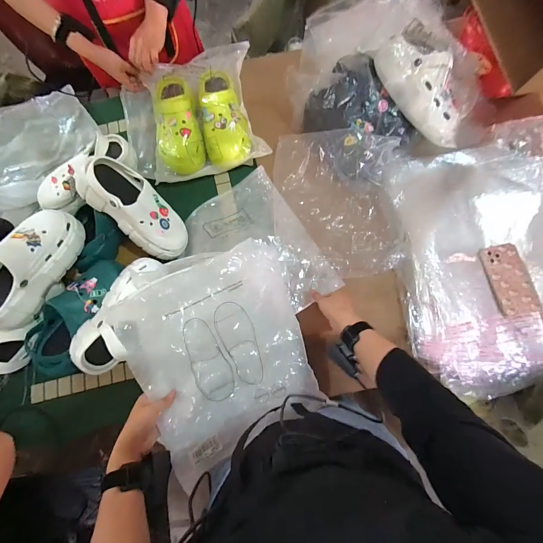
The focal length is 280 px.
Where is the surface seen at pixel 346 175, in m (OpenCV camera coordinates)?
(0.187, -0.238, 0.707)

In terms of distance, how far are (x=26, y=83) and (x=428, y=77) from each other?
1.323 m

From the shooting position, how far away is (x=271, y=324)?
58.5 centimetres

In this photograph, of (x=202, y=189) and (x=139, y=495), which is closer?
(x=139, y=495)

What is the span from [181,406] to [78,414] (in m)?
0.292

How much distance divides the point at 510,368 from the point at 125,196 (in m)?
0.865

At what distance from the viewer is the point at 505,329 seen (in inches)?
24.11

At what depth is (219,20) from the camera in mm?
1654

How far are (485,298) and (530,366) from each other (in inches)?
6.43

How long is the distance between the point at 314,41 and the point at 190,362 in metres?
0.901

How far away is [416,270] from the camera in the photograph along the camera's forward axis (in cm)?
64.4

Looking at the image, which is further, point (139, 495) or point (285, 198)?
point (285, 198)

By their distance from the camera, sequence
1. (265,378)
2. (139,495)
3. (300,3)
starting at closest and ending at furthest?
(139,495)
(265,378)
(300,3)

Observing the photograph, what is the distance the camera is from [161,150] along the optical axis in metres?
0.690

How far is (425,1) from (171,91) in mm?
682

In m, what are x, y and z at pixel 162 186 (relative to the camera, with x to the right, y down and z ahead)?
(-0.273, -0.213, 0.715)

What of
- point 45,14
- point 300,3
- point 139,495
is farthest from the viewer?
point 300,3

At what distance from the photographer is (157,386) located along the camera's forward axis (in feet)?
1.667

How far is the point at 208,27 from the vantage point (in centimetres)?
149.6

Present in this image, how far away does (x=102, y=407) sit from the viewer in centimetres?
62.6

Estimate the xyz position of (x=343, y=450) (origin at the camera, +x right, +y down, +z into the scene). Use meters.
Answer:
(0.086, 0.216, 0.343)

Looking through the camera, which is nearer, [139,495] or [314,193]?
[139,495]

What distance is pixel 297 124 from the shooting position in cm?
77.6
